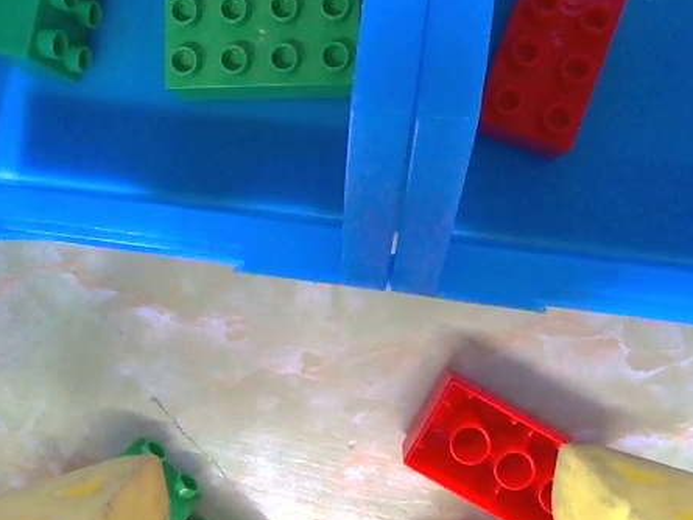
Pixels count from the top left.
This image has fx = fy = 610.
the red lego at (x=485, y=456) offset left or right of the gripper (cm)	4.1 to the right
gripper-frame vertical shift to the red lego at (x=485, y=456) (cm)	7.0 down
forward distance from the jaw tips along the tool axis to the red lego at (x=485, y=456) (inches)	3.0
